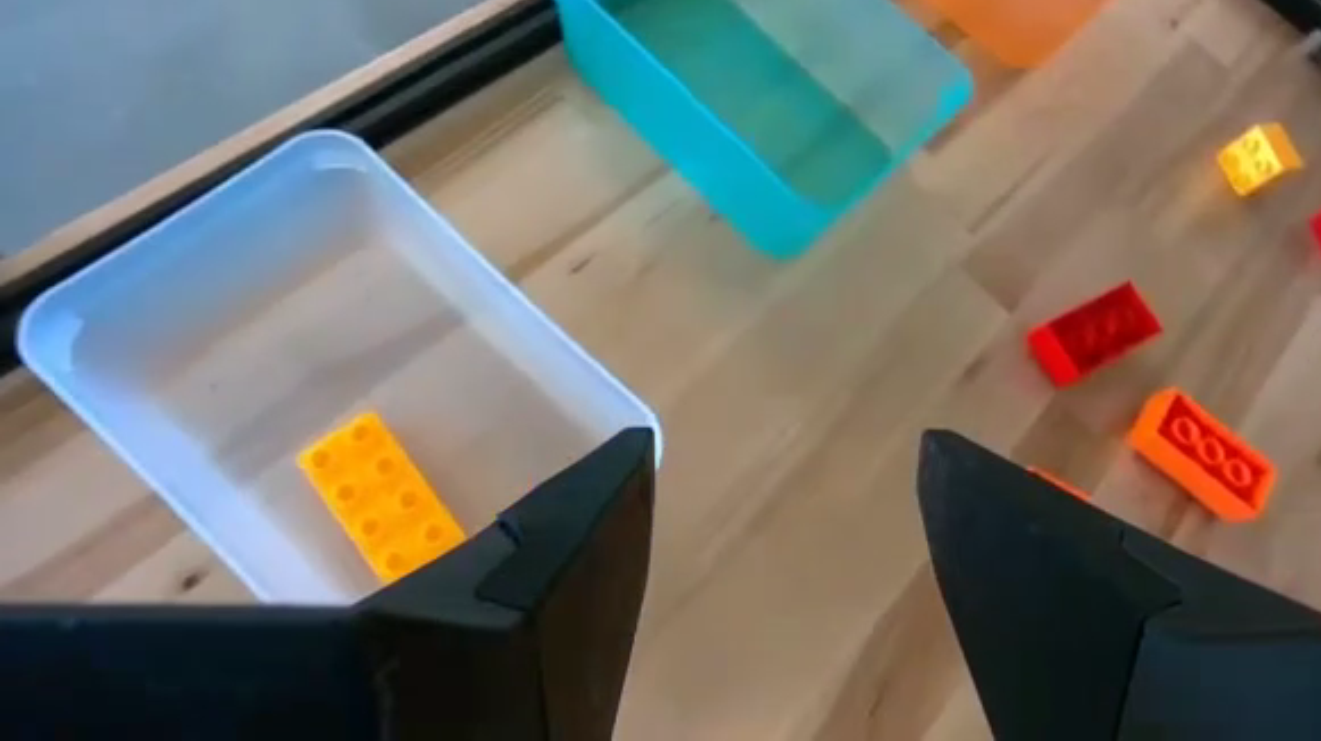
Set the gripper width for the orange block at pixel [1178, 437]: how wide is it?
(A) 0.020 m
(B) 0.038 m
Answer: (B)
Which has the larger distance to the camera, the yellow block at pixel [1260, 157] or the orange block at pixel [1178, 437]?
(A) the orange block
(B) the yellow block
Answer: (B)
